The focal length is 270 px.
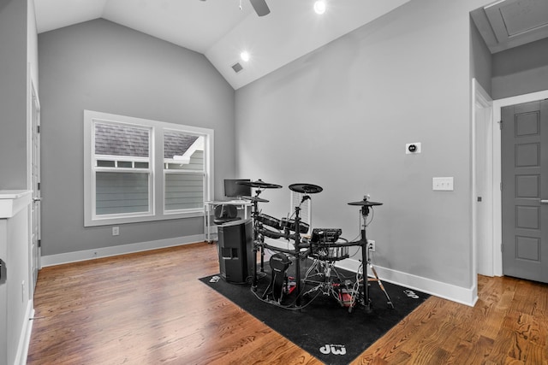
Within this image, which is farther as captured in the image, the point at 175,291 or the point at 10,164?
the point at 175,291

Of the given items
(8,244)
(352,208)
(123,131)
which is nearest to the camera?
(8,244)

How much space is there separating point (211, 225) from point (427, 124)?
13.2 feet

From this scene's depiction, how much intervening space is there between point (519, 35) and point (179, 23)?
447 centimetres

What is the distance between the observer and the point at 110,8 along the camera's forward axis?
152 inches

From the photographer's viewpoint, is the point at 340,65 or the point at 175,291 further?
the point at 340,65

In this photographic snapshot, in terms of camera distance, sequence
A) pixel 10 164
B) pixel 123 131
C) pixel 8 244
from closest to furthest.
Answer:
pixel 8 244 < pixel 10 164 < pixel 123 131

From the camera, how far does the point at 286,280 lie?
265 centimetres

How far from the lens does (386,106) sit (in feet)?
10.2

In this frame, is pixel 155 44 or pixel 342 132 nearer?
pixel 342 132

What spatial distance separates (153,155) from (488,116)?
4.91 m

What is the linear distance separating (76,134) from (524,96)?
5.78m

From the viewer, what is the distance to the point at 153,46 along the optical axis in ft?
15.0

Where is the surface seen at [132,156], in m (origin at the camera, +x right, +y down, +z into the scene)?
(-2.37, -0.43, 4.44)

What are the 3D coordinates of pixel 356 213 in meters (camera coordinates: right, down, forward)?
(1.06, 0.39, 3.39)

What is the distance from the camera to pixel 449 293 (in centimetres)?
260

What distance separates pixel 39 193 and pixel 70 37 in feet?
7.38

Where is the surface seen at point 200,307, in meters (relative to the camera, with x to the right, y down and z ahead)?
(-0.67, 1.15, 2.45)

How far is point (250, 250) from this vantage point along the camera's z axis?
122 inches

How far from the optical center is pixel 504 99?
316 centimetres

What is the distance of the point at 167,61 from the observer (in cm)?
471

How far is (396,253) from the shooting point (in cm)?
301

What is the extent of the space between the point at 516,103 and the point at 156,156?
5.10 metres
